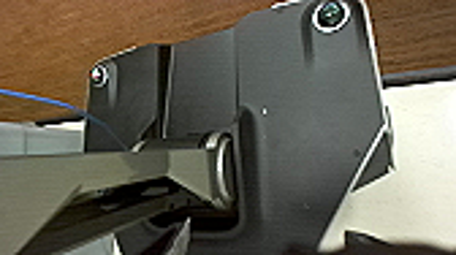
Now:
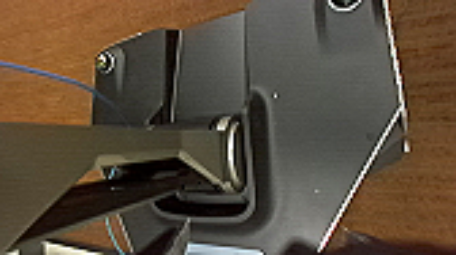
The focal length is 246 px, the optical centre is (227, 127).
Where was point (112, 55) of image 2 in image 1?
[106, 69]
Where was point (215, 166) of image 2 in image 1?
[205, 183]
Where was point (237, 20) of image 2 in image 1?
[227, 37]
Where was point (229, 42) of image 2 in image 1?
[220, 57]
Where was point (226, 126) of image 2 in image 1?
[215, 143]
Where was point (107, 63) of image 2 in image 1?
[100, 77]
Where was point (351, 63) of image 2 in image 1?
[337, 81]
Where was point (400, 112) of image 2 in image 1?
[384, 129]
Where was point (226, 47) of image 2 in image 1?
[217, 63]
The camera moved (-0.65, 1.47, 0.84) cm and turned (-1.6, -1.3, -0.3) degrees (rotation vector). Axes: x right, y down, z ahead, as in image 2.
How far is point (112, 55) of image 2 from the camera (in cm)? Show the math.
Match in image 1: (106, 69)
Lens distortion: small
Without the rotation = (106, 69) rotated by (1.6, 1.3, 0.3) degrees = (112, 62)
Disparity in y = 62 - 55 = 7 px, too small to triangulate
Estimated depth ≈ 59.1 cm
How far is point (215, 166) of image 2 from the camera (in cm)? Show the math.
Match in image 1: (205, 183)
Lens distortion: small
Without the rotation = (205, 183) rotated by (1.6, 1.3, 0.3) degrees = (210, 176)
Disparity in y = 176 - 166 = 10 px
Pixels from centre = 176 - 127 = 49 px
Depth = (focal length × move down - pixels from centre × move ahead) / disparity = (246 × 1.47 - 49 × 0.84) / 10 = (361.62 - 41.16) / 10 = 320.46 / 10 = 32.0 cm
